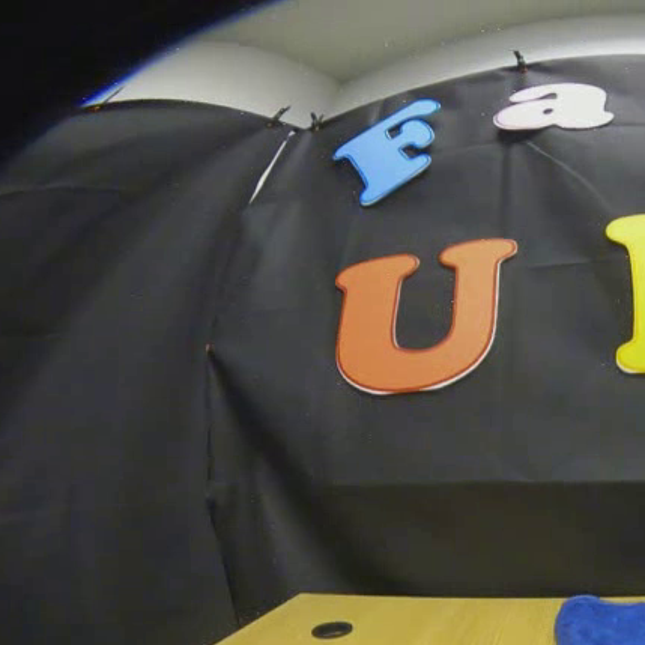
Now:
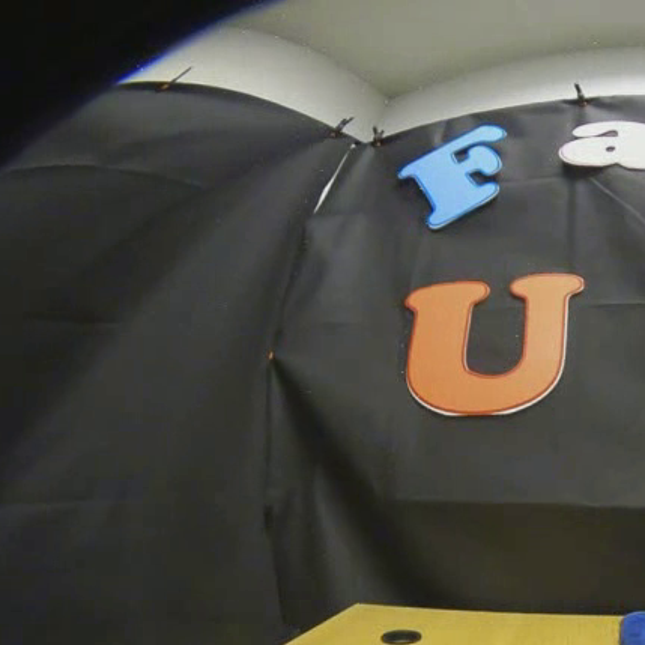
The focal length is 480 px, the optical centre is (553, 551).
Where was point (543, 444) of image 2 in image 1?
[477, 418]
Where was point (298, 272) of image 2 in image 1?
[234, 262]
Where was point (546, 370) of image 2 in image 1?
[477, 339]
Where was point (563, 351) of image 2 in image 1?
[494, 318]
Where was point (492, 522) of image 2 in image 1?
[428, 504]
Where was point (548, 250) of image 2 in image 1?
[480, 217]
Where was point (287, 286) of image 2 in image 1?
[224, 277]
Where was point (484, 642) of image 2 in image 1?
[415, 633]
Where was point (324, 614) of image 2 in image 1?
[267, 605]
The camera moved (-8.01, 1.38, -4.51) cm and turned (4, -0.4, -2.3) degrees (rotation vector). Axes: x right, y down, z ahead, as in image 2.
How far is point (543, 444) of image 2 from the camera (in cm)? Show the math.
Match in image 1: (477, 418)
Lens distortion: too large to triangulate
Depth ≈ 70.1 cm
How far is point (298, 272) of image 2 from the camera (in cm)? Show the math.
Match in image 1: (234, 262)
Lens distortion: too large to triangulate
Depth ≈ 70.0 cm
